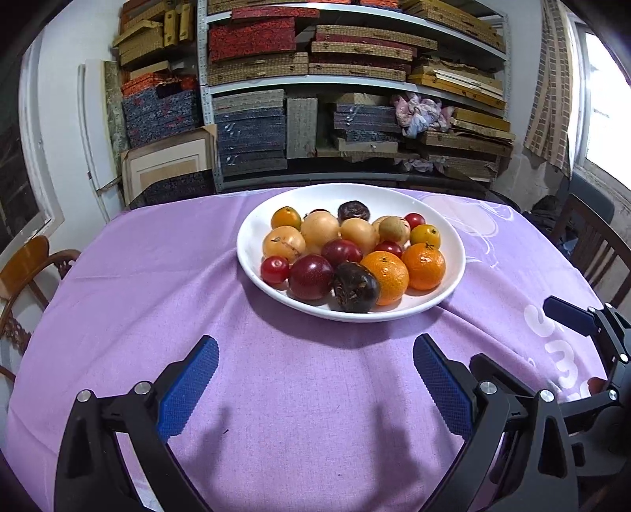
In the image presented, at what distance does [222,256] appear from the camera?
261mm

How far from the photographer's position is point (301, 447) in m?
0.131

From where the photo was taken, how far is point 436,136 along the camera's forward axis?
42.61 inches

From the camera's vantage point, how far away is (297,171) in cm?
134.7

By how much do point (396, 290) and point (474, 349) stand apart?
9.8 centimetres

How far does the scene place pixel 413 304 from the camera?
8.23 inches

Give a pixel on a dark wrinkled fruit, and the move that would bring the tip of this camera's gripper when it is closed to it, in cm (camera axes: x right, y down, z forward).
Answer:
[355,288], offset (2.8, -2.1, 4.5)

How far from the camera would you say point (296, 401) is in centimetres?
15.8

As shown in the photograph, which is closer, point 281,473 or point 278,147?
point 281,473

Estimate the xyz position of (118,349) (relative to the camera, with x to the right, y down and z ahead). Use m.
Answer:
(-0.197, 0.080, 0.170)

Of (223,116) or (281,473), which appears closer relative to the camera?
(281,473)

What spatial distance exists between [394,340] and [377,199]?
0.750 feet

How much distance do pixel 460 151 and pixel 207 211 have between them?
1.470 m

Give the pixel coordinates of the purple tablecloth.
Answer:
(158,299)

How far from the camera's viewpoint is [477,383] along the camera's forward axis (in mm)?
68

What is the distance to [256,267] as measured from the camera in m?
0.236

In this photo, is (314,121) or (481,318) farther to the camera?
(314,121)

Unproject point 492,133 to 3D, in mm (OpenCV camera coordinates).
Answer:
(1089, -843, 1037)

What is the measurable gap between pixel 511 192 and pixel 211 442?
1962 millimetres

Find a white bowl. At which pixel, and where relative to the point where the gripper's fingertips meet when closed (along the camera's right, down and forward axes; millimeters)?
[252, 232], offset (-75, -77, 145)
